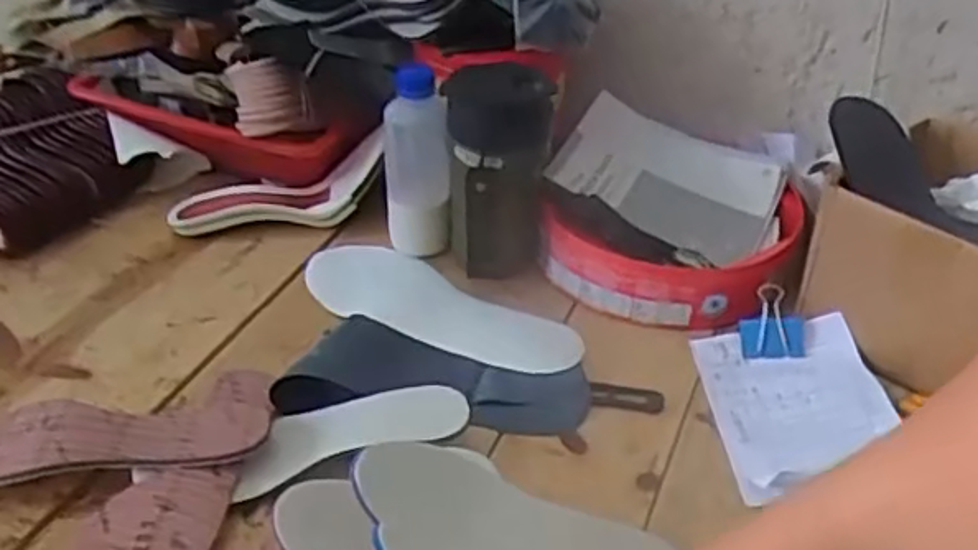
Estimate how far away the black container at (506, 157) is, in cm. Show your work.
Endpoints: (495, 63), (512, 276)
Actual size ≈ 18.3 cm
Size in pixels = √((512 - 495)² + (276 - 63)²) = 214 px
Focal length ≈ 940 px
Depth = focal length · actual size / size in pixels = 940 · 18.3 / 214 = 80.4 cm
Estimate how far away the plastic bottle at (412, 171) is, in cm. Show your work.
Endpoints: (411, 61), (422, 257)
Actual size ≈ 17.4 cm
Size in pixels = √((422 - 411)² + (257 - 61)²) = 196 px
Depth = focal length · actual size / size in pixels = 940 · 17.4 / 196 = 83.4 cm
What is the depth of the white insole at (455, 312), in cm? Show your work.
Endpoints: (307, 264), (584, 354)
Actual size ≈ 25.3 cm
Size in pixels = √((584 - 307)² + (354 - 264)²) = 291 px
Depth = focal length · actual size / size in pixels = 940 · 25.3 / 291 = 81.7 cm
